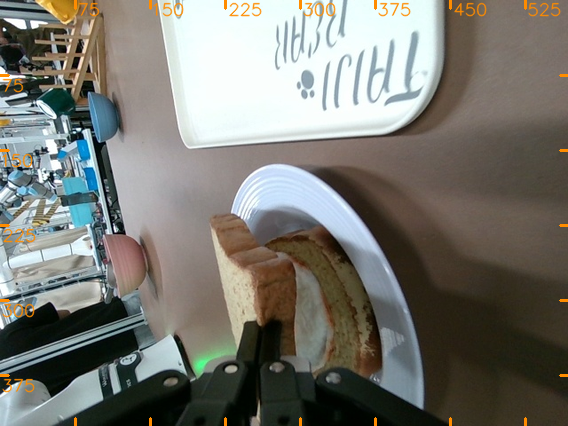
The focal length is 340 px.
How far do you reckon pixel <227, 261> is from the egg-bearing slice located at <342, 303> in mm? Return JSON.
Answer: {"answer_mm": 72}
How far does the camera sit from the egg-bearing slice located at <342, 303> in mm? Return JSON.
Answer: {"answer_mm": 202}
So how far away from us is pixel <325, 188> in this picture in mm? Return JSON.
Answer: {"answer_mm": 195}
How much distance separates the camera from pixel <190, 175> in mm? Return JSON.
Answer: {"answer_mm": 499}
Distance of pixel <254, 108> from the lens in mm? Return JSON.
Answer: {"answer_mm": 304}
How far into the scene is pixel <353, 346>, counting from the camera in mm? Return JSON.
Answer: {"answer_mm": 201}
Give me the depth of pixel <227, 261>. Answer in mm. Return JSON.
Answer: {"answer_mm": 186}
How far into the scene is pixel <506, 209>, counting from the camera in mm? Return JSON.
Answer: {"answer_mm": 148}
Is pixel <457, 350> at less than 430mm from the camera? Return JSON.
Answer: {"answer": true}
